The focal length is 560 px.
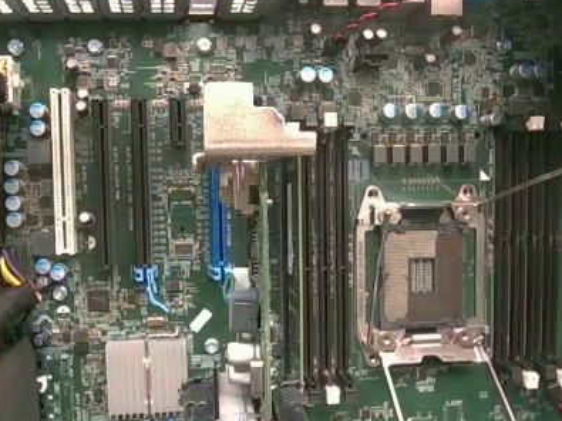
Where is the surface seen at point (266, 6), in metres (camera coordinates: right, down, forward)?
(-0.008, -0.105, 0.293)

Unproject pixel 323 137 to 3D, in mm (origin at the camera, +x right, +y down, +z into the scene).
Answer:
(22, -39, 310)

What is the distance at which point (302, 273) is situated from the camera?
12.20 inches

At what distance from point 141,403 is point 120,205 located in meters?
0.107

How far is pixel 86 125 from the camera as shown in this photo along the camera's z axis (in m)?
0.289

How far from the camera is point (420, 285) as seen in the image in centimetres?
32.9

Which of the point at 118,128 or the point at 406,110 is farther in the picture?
the point at 406,110

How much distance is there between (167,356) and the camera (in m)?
0.296

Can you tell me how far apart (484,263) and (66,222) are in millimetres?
236

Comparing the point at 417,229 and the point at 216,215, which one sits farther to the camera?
the point at 417,229

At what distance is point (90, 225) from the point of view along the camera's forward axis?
0.950ft

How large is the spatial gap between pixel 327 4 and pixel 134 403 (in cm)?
23.5

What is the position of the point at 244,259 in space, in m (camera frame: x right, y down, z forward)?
(-0.021, 0.027, 0.307)

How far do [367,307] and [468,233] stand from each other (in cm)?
7.2

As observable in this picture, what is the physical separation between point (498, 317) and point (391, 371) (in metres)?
0.069

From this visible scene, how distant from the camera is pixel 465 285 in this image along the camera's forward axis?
0.335m

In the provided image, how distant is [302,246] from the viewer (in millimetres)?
311

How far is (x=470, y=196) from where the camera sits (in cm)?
33.5

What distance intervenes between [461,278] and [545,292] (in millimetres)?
51

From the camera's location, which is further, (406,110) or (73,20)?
(406,110)

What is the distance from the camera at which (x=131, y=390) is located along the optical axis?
29.0 cm
